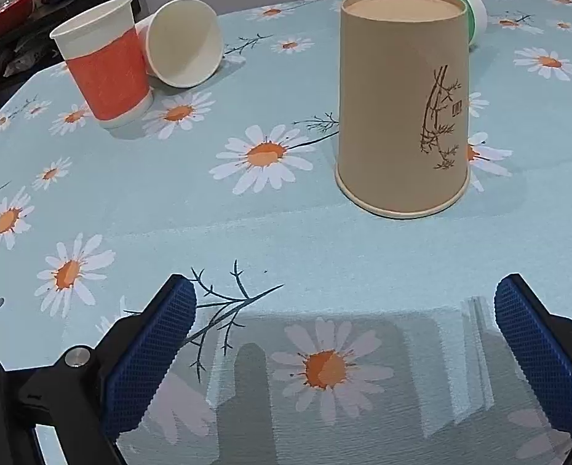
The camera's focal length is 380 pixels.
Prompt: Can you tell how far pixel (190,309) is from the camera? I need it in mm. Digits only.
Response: 116

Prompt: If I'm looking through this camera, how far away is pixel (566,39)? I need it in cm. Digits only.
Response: 26.0

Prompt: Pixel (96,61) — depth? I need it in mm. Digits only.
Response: 230

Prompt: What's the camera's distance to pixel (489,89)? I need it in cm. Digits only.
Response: 22.2

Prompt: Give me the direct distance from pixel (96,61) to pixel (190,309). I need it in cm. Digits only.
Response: 21.2

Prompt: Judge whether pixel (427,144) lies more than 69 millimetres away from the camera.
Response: Yes.

